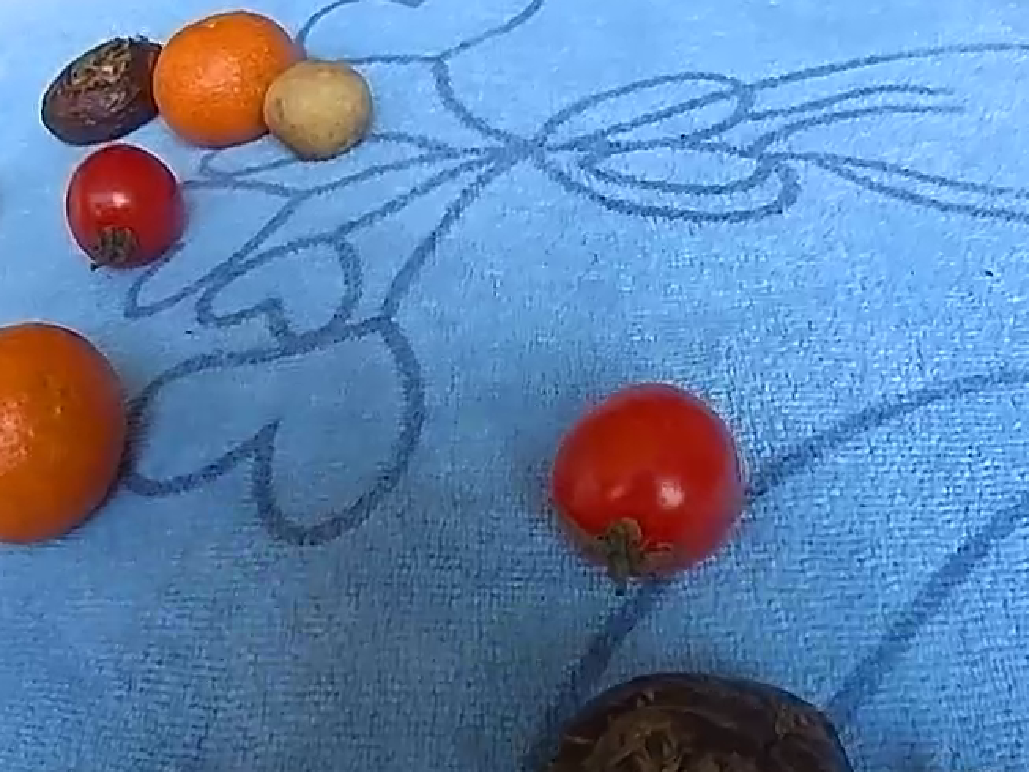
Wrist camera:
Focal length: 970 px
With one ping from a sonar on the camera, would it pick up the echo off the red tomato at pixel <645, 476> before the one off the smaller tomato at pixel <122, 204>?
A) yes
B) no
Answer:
A)
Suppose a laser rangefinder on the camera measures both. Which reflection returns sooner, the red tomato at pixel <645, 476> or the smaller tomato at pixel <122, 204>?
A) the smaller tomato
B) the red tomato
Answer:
B)
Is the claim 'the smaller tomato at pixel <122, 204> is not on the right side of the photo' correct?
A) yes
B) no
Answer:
A)
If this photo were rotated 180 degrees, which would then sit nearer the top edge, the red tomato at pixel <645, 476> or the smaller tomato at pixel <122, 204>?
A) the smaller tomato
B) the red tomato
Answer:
B)
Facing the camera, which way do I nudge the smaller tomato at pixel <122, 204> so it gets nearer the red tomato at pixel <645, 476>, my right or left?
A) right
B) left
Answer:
B)
